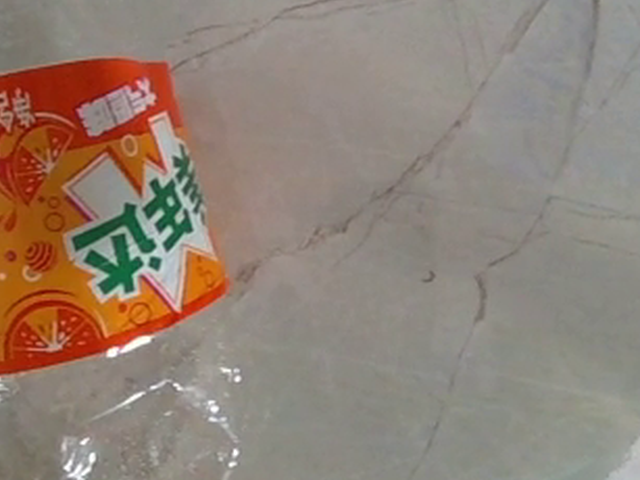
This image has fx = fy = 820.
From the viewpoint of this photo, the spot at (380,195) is 0.167 meters away.
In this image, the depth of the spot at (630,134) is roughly 0.165 meters.
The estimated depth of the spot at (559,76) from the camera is 0.165 meters.
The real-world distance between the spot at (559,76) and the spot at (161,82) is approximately 0.080 meters.
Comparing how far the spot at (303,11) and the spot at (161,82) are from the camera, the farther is the spot at (303,11).
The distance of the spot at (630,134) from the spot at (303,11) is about 0.070 meters.
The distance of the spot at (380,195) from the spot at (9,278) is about 0.078 meters.
